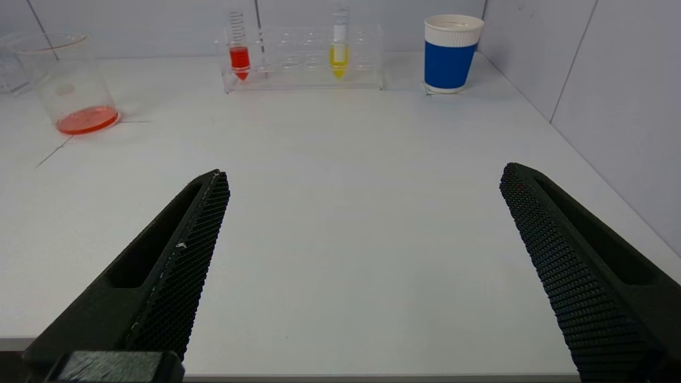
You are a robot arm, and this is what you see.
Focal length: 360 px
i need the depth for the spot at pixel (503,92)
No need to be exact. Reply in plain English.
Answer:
From where the picture was taken, the spot at pixel (503,92) is about 52 centimeters away.
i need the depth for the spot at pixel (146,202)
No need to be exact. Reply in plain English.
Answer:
From where the picture was taken, the spot at pixel (146,202) is about 34 centimeters away.
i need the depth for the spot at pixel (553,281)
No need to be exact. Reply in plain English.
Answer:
From where the picture was taken, the spot at pixel (553,281) is about 10 centimeters away.
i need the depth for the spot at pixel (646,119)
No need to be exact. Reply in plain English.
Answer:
From where the picture was taken, the spot at pixel (646,119) is about 30 centimeters away.
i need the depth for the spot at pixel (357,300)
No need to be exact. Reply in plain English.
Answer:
From where the picture was taken, the spot at pixel (357,300) is about 25 centimeters away.
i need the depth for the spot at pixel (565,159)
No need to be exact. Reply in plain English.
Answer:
From where the picture was taken, the spot at pixel (565,159) is about 38 centimeters away.
